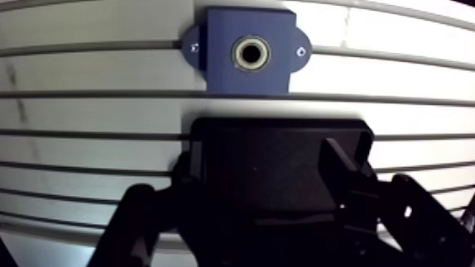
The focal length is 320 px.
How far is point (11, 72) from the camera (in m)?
0.296
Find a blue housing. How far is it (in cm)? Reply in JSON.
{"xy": [223, 74], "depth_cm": 27.5}
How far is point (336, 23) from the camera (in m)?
0.274
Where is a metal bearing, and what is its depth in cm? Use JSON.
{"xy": [250, 53], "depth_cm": 26.6}
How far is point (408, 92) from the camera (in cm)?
30.6
